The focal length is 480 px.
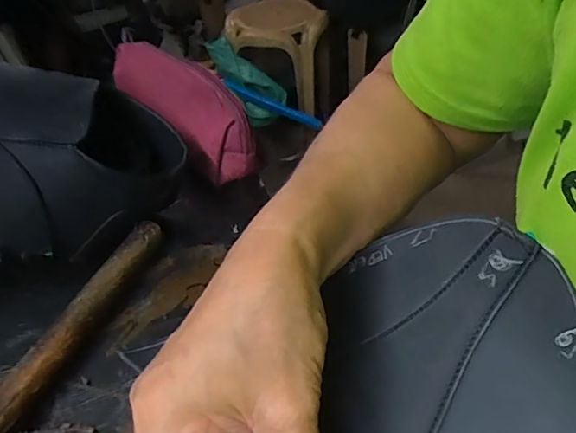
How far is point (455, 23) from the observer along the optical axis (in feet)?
0.829

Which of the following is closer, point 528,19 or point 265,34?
point 528,19

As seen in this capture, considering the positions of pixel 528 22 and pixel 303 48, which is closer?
pixel 528 22

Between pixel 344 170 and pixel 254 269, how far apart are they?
9.5cm

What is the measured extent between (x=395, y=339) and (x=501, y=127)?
0.485 feet

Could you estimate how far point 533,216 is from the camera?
0.217 m

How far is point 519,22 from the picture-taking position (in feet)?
0.716

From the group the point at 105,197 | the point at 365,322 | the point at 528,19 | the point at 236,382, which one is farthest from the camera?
the point at 105,197

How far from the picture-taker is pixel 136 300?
0.337 metres

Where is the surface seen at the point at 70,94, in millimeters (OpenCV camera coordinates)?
(-155, -87, 344)

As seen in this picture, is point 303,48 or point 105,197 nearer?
point 105,197

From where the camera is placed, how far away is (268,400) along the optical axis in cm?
17.5

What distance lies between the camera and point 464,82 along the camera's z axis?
267mm

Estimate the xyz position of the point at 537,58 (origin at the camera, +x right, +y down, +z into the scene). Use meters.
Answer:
(0.118, -0.074, 0.227)

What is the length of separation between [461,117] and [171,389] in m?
0.223

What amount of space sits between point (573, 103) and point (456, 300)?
98 mm

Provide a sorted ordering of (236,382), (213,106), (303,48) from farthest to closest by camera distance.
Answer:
(303,48), (213,106), (236,382)

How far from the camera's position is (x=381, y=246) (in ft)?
0.872

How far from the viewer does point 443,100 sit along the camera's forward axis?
11.23 inches

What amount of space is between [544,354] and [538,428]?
0.092 ft

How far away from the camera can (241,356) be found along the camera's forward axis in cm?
17.6

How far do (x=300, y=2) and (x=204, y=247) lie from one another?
1381 millimetres

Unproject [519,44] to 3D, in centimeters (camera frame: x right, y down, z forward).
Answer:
(10.9, -8.1, 22.7)
